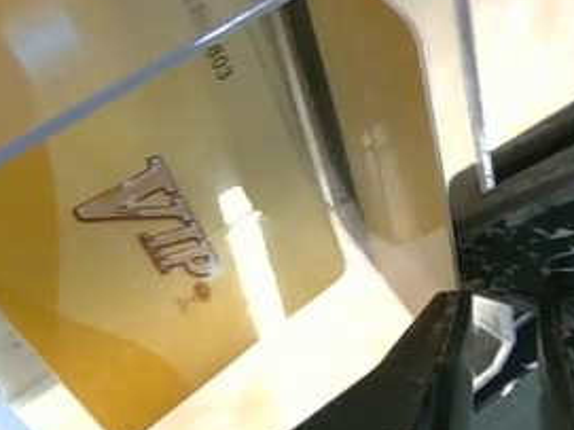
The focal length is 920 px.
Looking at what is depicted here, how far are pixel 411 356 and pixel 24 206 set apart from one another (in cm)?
6.3

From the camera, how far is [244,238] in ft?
0.558

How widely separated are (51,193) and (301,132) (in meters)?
0.044

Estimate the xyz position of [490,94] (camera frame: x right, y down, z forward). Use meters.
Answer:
(0.052, -0.031, 0.230)

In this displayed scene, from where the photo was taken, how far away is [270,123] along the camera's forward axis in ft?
0.526

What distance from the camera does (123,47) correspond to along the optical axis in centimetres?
13.8

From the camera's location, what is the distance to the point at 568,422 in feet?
0.291

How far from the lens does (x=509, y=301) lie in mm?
149

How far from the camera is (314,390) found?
0.811 feet

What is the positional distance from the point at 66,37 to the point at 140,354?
60mm

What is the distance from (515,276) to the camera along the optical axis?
145mm

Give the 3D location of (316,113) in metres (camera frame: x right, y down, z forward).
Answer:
(0.006, -0.018, 0.166)

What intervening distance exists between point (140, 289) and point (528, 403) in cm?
19.9

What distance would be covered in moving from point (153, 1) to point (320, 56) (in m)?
0.028

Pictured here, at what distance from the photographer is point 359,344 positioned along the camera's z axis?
0.814ft

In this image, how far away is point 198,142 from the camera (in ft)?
0.506

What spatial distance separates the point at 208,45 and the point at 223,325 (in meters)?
0.059

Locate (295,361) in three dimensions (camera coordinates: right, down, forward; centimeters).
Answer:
(0.3, 3.7, 23.7)
